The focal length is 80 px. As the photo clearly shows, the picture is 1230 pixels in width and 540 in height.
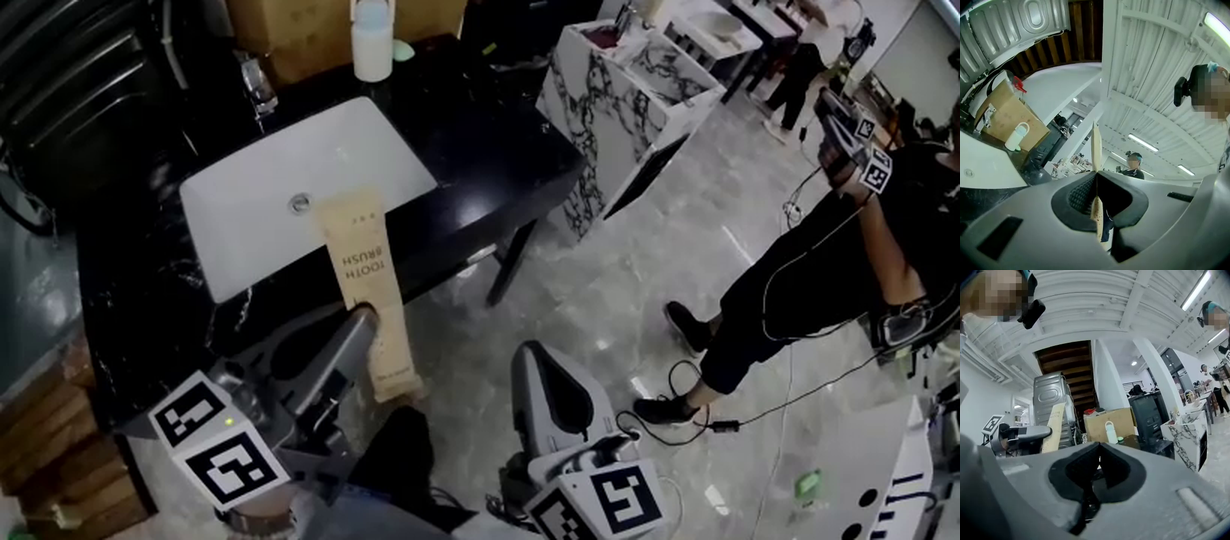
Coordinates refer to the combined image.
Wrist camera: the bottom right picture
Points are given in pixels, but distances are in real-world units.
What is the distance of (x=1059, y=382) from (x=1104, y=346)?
44.62 inches

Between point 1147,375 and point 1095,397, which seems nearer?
point 1095,397

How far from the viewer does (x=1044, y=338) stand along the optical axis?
109.7 centimetres

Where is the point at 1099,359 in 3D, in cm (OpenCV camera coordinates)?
(10.1, -108.0, 173.0)

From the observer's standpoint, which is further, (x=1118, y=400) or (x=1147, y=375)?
(x=1147, y=375)

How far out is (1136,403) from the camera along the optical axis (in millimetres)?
1277

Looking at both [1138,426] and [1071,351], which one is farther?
[1071,351]

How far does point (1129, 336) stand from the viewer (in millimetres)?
1415

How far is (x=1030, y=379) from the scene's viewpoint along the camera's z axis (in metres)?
1.97

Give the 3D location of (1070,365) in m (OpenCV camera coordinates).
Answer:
(-0.651, -1.024, 1.886)

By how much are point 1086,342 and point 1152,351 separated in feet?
4.96

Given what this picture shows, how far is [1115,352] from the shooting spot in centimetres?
456.4

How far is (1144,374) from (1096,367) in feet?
21.57

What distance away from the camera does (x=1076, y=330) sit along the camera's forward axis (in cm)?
114.9

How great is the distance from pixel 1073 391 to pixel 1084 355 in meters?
1.08

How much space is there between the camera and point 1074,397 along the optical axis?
253.0 cm

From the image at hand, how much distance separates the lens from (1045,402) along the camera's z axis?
3.601 ft
